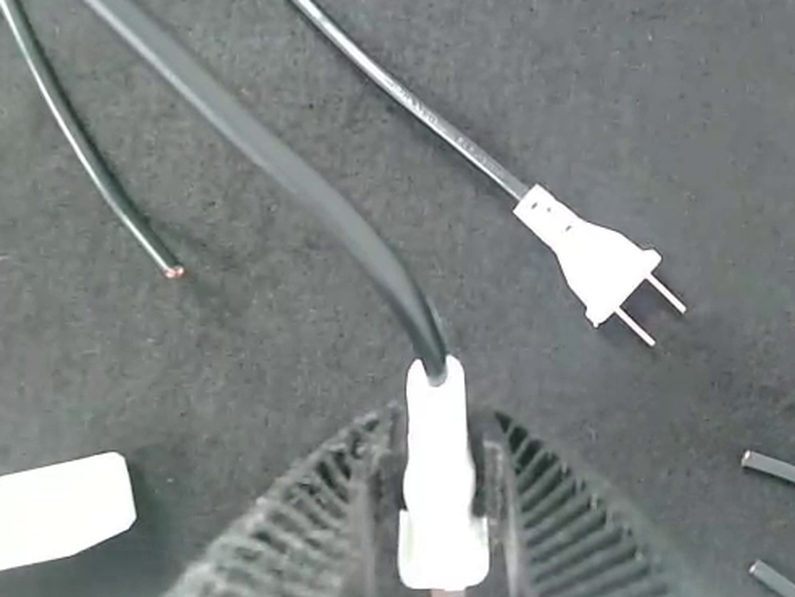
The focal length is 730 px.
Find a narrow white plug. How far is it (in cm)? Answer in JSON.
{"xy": [444, 541], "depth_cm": 11.6}
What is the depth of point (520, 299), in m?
0.200
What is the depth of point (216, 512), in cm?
19.4
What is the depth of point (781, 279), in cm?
20.0
